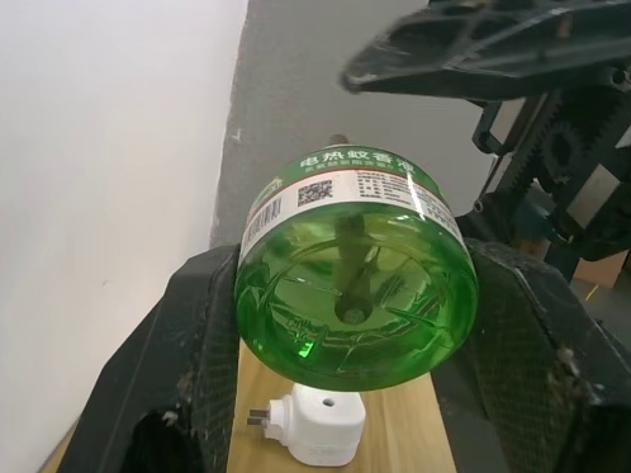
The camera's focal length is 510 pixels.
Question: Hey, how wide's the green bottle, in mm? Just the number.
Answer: 40

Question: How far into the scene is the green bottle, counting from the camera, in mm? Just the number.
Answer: 86

